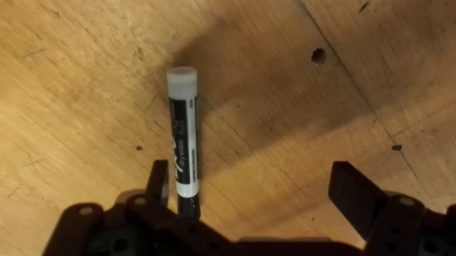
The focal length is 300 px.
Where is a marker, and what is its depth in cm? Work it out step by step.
Pixel: (182, 75)
Opposite edges: (172, 142), (197, 142)
Size in the image = 197 - 172 = 25 px
Physical size ≈ 1.6 cm
Distance = focal length * physical size / size in the image = 300 * 1.6 / 25 = 19.2 cm
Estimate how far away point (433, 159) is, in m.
0.212
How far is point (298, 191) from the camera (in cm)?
23.1
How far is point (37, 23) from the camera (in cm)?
18.1
